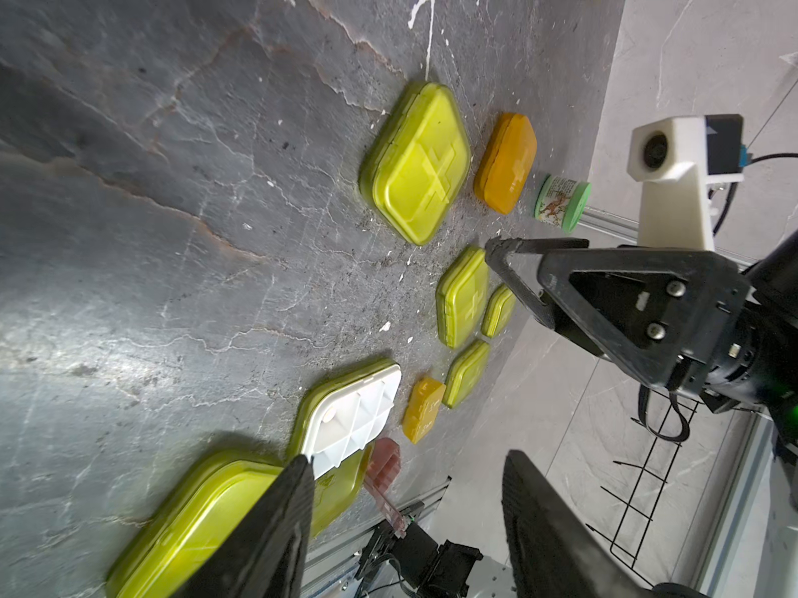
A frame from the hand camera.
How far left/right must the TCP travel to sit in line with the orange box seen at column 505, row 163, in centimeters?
right by 7.9
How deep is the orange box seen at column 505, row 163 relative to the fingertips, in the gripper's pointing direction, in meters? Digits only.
0.222
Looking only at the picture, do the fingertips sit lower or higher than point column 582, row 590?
higher
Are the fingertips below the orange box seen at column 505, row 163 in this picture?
yes
